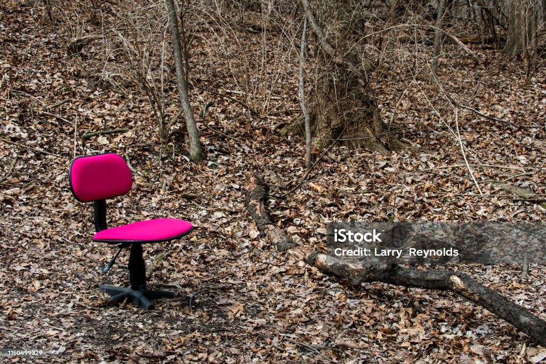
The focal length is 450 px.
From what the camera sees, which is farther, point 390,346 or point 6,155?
point 6,155

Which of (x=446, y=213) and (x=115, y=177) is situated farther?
(x=446, y=213)

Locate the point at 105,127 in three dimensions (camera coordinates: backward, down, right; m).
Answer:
(-7.19, -0.87, -2.68)

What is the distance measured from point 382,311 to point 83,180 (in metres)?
2.89

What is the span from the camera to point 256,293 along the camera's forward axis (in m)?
4.39

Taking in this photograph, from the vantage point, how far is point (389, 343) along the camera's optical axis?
3.72m

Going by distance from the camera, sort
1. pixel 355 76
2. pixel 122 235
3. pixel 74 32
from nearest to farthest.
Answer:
pixel 122 235 < pixel 355 76 < pixel 74 32

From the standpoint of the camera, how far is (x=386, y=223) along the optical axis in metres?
5.82

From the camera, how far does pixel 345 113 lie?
292 inches

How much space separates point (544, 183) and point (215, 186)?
483cm

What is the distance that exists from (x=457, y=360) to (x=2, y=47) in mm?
9122

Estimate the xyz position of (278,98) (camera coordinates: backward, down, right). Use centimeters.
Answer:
(-891, -166, 11)

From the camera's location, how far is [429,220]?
5.83 metres

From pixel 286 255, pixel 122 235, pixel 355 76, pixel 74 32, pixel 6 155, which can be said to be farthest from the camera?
pixel 74 32

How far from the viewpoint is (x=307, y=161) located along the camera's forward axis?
280 inches

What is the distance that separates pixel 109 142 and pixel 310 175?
124 inches

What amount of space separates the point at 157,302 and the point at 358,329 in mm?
1785

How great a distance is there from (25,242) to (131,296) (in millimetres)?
1804

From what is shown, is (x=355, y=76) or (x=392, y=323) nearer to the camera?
(x=392, y=323)

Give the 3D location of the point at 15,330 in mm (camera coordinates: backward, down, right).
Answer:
(-3316, 1099, -1904)

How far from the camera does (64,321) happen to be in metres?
3.50

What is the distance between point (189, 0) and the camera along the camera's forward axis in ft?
21.9

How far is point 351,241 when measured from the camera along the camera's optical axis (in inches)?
219
